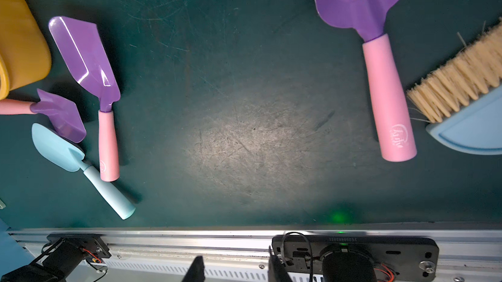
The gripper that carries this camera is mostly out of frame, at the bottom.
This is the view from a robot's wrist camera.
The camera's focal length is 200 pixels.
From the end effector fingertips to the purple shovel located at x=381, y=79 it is 0.179 m.
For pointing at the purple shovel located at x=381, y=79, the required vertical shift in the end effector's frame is up.
